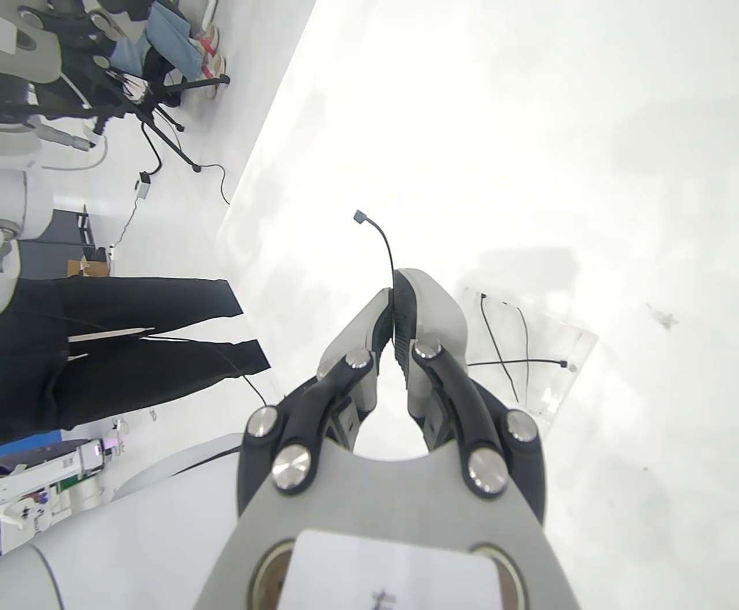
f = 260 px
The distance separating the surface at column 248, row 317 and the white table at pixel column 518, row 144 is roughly 46.5 centimeters.
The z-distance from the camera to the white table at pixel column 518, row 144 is 21.2 centimeters.
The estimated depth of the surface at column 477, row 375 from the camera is 23.7 centimeters.
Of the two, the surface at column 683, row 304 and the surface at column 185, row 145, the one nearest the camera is the surface at column 683, row 304.
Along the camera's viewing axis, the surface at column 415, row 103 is 26.1 centimeters out.
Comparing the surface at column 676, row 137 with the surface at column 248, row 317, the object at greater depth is the surface at column 248, row 317.
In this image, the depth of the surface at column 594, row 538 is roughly 19.3 centimeters.
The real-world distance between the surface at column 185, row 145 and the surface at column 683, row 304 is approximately 287.8 centimeters.
